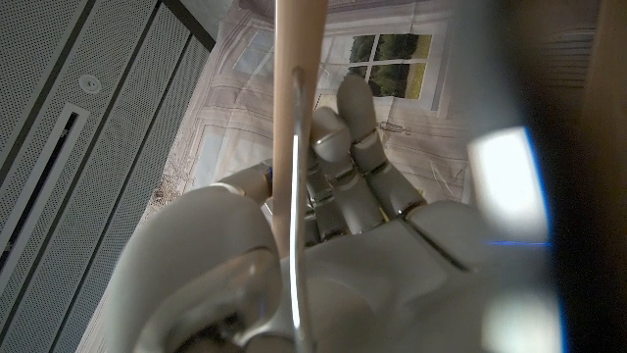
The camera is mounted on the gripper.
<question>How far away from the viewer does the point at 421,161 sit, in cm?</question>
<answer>43.0cm</answer>
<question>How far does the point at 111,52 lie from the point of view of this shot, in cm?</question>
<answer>101.5cm</answer>
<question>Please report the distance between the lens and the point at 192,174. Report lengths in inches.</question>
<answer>22.5in</answer>
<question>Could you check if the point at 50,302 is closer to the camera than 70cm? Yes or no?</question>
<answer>no</answer>
